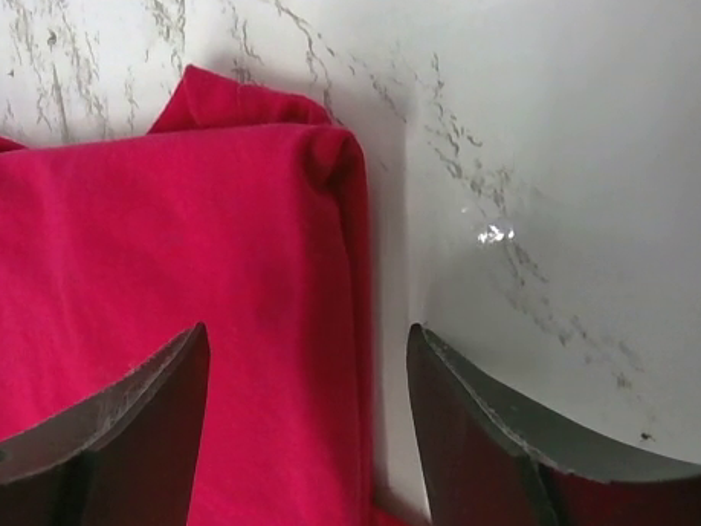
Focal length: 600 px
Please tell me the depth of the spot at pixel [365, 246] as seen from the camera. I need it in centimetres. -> about 14.9 cm
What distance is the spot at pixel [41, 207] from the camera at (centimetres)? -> about 20.7 cm
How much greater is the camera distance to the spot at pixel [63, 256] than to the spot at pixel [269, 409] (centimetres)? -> about 4.2 cm
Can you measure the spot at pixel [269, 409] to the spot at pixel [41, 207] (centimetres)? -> about 11.7 cm
